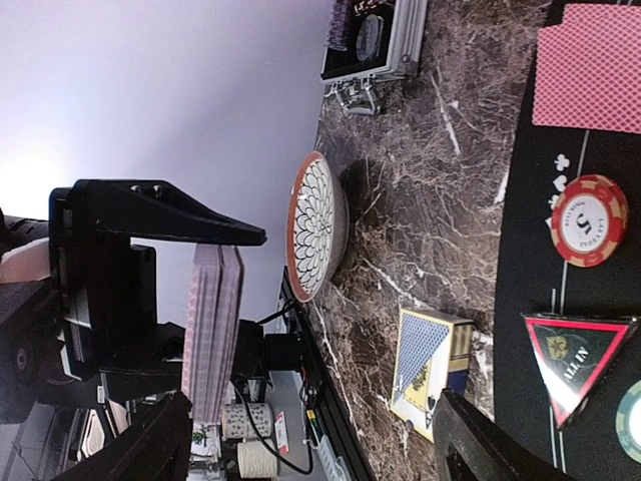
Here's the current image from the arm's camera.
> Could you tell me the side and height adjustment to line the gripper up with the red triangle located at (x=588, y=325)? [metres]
right 0.127 m, up 0.001 m
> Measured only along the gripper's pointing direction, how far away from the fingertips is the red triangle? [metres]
0.029 m
